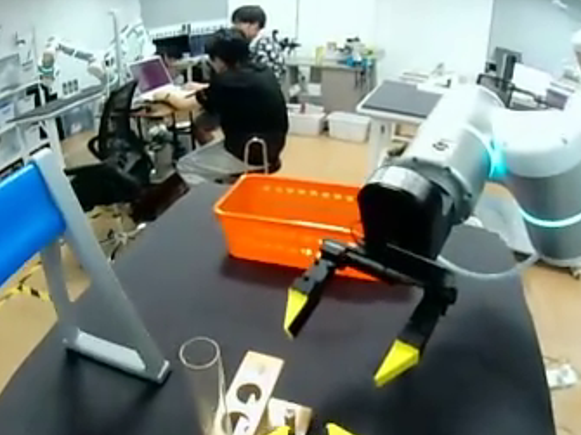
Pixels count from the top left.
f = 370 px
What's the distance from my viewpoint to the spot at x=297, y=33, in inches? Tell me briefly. The camera sees the spot at x=297, y=33 at a depth of 180.7 inches.
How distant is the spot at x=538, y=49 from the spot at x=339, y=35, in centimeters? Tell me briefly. Between the spot at x=339, y=35 and the spot at x=538, y=49, the distance is 267.1 centimeters.
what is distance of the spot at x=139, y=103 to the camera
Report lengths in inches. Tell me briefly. Looking through the camera, the spot at x=139, y=103 is about 75.3 inches away.
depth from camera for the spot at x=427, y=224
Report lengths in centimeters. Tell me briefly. In camera coordinates, the spot at x=427, y=224 has a depth of 27.7 centimeters.
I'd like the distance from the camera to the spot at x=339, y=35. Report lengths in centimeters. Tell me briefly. The camera is separated from the spot at x=339, y=35 by 445.4 centimeters.
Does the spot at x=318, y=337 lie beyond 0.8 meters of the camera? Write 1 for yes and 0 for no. 0
